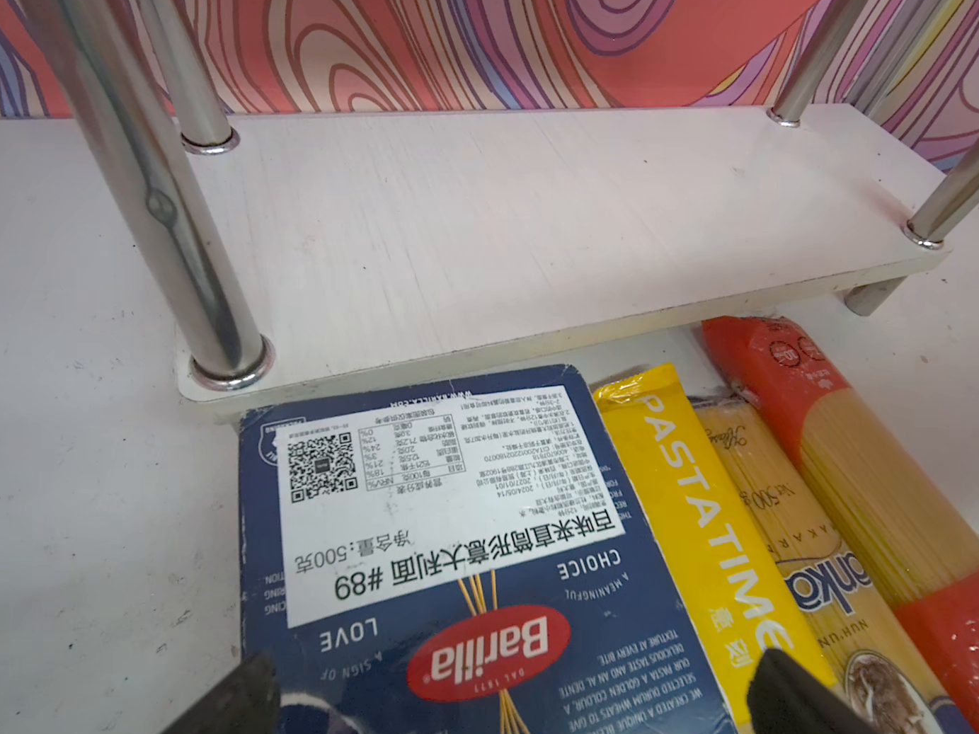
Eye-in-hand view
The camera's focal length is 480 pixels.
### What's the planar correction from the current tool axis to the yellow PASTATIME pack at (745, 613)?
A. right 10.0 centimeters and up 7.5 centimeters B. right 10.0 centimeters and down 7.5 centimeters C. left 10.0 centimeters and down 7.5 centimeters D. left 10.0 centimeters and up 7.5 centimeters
B. right 10.0 centimeters and down 7.5 centimeters

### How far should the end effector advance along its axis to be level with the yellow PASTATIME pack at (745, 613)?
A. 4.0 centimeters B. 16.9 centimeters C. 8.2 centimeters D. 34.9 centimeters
C. 8.2 centimeters

